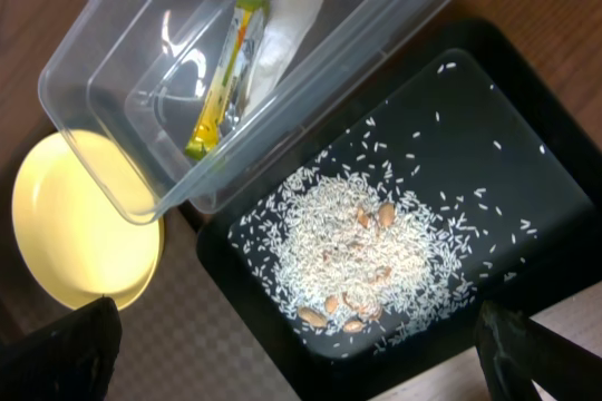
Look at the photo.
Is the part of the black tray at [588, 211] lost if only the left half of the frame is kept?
yes
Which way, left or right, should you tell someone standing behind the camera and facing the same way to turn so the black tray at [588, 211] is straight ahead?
right
